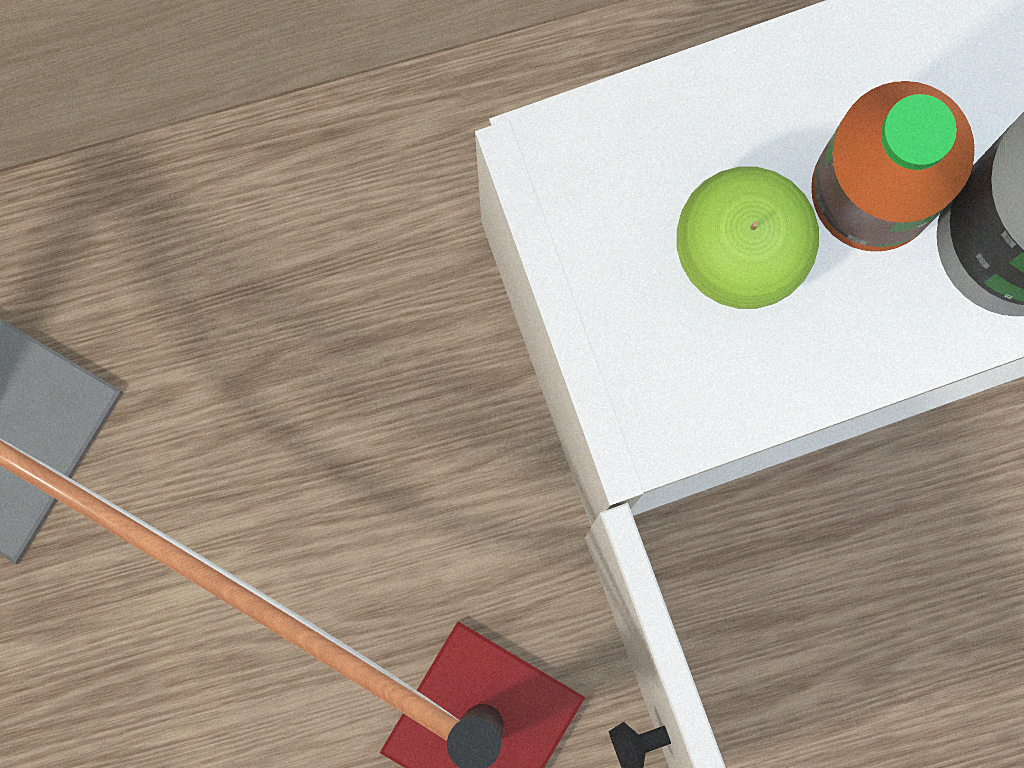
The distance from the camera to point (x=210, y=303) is 157cm.
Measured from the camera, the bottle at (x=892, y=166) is 117cm away.
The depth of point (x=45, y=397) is 155cm.
